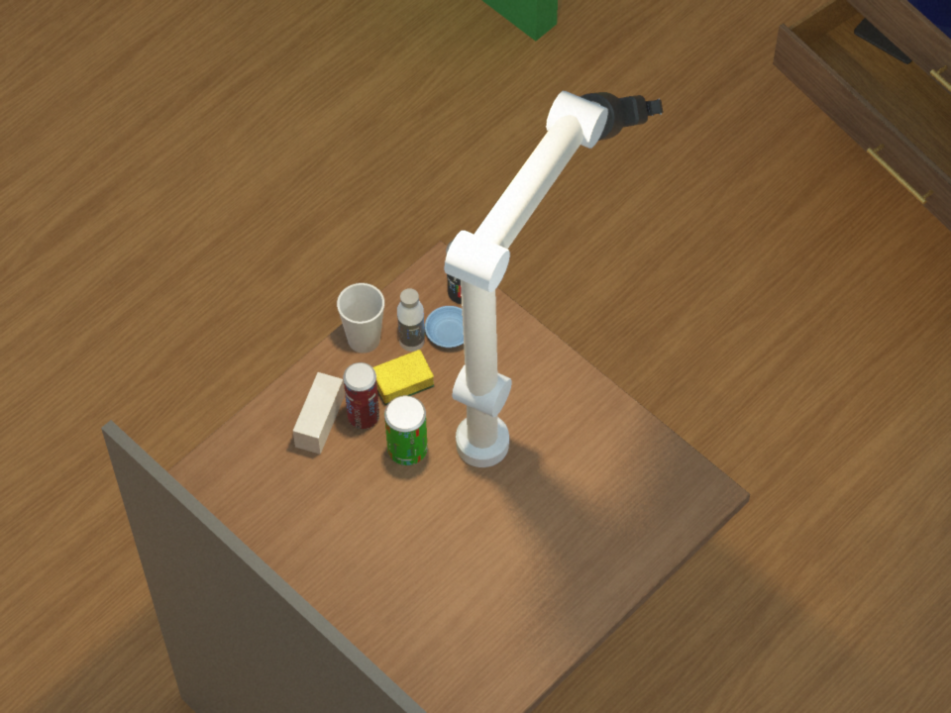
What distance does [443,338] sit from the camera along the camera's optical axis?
12.918ft

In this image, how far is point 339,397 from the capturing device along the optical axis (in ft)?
12.628

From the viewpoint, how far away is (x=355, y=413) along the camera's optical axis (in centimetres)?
380.8

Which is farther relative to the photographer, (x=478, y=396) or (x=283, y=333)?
(x=283, y=333)

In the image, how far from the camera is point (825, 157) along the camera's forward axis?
202.33 inches

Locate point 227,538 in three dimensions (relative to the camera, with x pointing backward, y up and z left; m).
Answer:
(-3.481, -0.270, 0.369)

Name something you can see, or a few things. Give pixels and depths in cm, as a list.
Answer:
- block (319, 413): 380.5 cm
- bottle (410, 321): 384.7 cm

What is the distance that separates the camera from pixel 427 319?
393.4 centimetres

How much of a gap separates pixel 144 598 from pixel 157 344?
0.586 metres

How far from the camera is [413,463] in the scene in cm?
381.2

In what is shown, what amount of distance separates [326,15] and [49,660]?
1.666m

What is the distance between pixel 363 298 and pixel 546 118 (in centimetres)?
142.1

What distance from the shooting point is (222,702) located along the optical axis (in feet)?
13.906

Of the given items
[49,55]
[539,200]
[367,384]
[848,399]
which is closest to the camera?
[539,200]

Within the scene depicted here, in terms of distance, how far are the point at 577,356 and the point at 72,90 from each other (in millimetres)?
1807

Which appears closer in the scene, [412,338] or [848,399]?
[412,338]

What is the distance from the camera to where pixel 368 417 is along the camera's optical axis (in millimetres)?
3818

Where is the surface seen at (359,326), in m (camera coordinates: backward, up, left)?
(-3.835, 0.049, 0.191)
